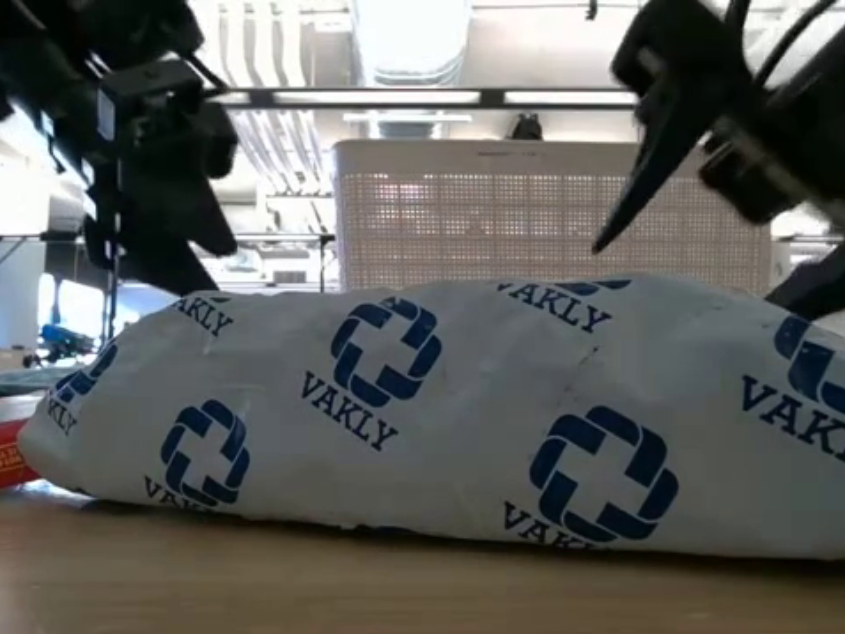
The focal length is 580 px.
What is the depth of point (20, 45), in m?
0.366
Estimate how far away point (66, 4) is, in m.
0.371
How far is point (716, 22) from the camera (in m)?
0.229
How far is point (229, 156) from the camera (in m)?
0.427
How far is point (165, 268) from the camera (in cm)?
38.5
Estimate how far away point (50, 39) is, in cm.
37.3
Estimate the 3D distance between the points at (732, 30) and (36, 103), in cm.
38.2
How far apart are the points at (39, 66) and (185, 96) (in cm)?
10.5
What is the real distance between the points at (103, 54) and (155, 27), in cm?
3.8
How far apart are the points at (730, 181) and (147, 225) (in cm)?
36.6
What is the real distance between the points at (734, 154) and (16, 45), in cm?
43.0
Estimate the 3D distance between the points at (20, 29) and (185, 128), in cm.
17.0
